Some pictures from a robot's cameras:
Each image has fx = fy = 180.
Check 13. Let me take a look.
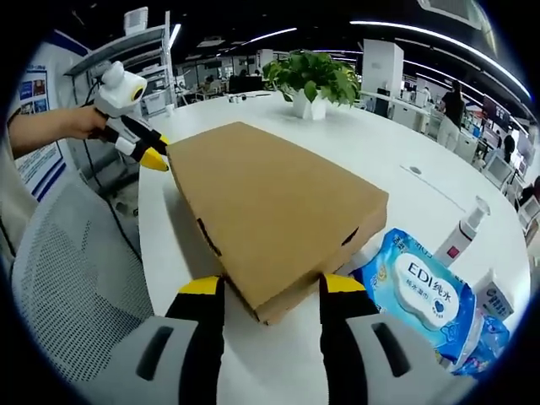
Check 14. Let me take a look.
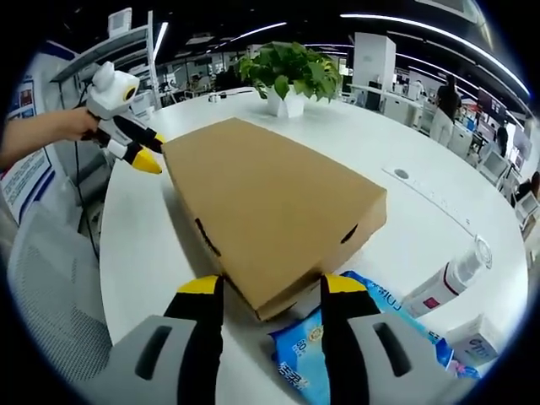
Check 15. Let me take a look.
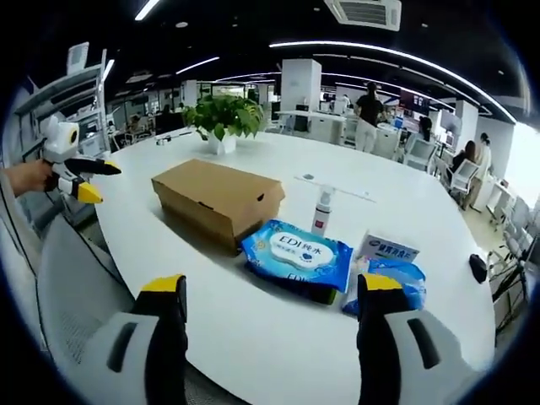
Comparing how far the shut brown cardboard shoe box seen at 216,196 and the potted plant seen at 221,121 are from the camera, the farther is the potted plant.
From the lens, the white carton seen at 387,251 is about 26 centimetres away.
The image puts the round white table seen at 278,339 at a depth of 19 centimetres.
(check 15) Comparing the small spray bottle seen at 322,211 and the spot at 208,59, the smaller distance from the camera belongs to the small spray bottle seen at 322,211.
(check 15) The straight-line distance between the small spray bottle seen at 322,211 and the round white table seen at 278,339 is 22 centimetres.
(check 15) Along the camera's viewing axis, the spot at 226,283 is 26 centimetres out.
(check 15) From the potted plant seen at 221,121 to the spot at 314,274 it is 70 centimetres.
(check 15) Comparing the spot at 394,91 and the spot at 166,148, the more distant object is the spot at 394,91.
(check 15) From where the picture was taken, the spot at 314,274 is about 23 centimetres away.
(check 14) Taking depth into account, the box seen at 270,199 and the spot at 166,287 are 17 centimetres apart.
